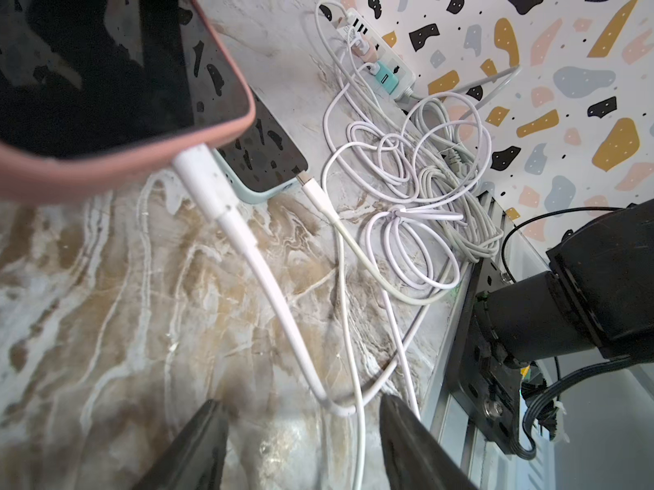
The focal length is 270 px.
Operator: Of the two, point [94, 421] and point [332, 177], which is closest to the camera?
Robot: point [94, 421]
Operator: Hey, which is nearer the camera, point [403, 148] or point [233, 154]?
Robot: point [233, 154]
Operator: Guess how far point [577, 451] is from the lens.
Robot: 277 mm
Operator: camera to point [478, 248] distance pls
Robot: 318 mm
Operator: How far is point [172, 439] from where the picture was taken?
Robot: 98 mm
Operator: In three-dimensional space, how far apart are point [233, 154] and point [172, 439]?
Robot: 144 mm
